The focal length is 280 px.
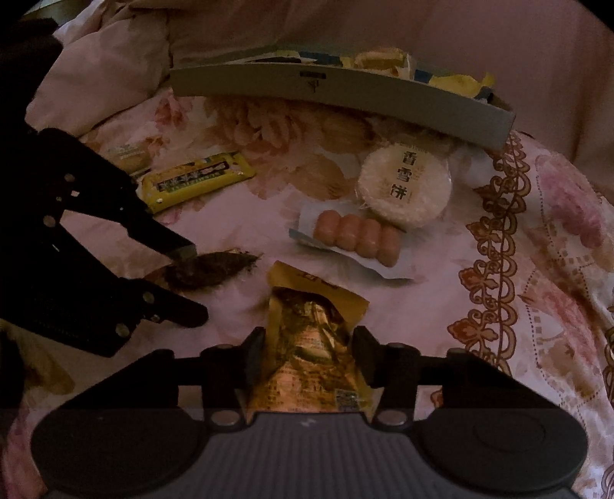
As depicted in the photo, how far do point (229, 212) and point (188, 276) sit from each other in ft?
0.245

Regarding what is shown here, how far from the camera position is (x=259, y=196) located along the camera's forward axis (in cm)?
23.6

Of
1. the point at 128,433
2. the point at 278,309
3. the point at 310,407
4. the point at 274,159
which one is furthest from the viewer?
the point at 274,159

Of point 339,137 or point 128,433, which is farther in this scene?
point 339,137

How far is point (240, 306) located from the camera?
0.170m

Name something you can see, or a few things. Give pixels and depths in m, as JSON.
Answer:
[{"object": "round rice cracker", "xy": [405, 186], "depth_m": 0.196}, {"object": "small packet", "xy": [129, 156], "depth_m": 0.253}, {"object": "grey box", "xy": [345, 92], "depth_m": 0.196}, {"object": "sausage pack", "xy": [355, 238], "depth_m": 0.192}, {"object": "gold foil pouch", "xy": [311, 346], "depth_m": 0.131}, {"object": "yellow bar", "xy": [194, 180], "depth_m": 0.234}]

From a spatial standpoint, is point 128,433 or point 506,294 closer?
point 128,433

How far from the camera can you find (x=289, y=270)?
15.7 centimetres

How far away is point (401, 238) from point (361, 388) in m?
0.120

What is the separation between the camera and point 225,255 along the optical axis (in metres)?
0.188

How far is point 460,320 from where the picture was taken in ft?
0.532

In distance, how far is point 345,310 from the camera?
0.477 ft

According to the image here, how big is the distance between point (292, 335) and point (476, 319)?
0.121 metres

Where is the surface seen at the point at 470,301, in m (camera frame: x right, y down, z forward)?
(0.111, 0.024, 0.172)

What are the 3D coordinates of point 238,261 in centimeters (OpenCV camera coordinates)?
(-4.8, -0.3, 18.7)

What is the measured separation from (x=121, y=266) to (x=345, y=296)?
0.564 feet

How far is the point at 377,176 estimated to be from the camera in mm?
204

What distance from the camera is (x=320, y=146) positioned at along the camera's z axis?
260 mm
